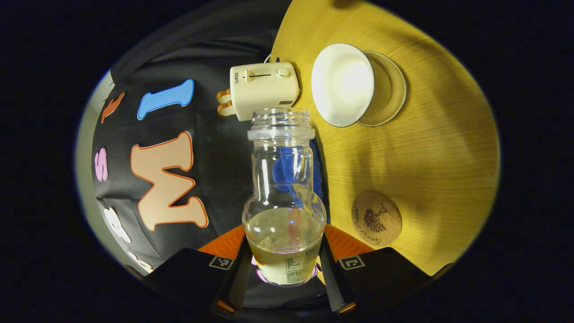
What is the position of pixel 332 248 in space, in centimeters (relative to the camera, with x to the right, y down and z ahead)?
(3.1, 6.7, 8.1)

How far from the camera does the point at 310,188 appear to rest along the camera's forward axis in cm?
9.0

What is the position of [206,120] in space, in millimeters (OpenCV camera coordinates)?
(-284, -168, 416)

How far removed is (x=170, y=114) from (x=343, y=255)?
622 millimetres

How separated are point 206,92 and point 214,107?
3.38 inches

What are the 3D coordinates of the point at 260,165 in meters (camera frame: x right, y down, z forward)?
(-0.016, 0.001, 0.081)

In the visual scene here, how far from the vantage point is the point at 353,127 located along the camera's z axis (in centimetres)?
17.5

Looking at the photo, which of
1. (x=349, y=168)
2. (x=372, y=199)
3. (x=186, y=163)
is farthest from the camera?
(x=186, y=163)

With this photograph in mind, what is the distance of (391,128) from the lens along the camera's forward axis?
4.46 inches

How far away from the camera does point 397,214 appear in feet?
0.378

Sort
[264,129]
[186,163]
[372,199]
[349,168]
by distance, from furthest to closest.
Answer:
[186,163], [349,168], [372,199], [264,129]

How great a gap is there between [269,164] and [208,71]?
0.604m

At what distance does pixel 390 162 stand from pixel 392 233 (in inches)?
3.83

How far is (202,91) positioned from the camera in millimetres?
399

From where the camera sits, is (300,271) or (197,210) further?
(197,210)

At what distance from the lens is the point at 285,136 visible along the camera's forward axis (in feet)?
0.245

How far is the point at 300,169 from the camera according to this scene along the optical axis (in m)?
0.083

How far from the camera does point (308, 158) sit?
0.086 m

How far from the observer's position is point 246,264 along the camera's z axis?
77 mm

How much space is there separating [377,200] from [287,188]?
0.133 m

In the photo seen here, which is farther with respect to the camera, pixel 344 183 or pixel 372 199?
pixel 344 183

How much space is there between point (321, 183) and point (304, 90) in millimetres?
249

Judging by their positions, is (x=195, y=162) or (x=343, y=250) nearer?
(x=343, y=250)
